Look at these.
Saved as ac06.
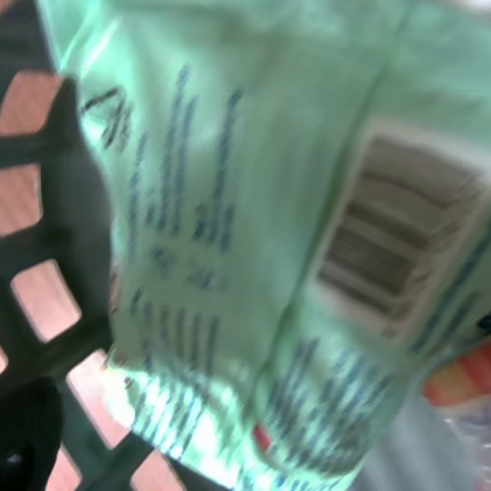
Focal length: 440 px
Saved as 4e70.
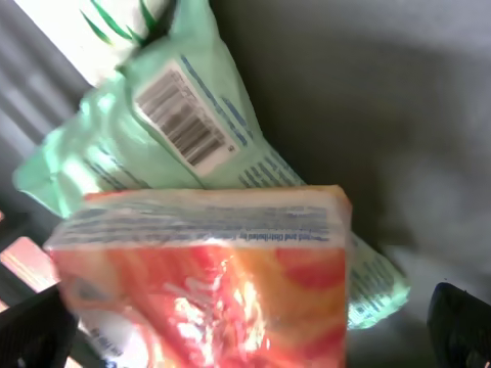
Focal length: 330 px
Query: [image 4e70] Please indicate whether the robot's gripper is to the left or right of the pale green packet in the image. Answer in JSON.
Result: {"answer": "right"}
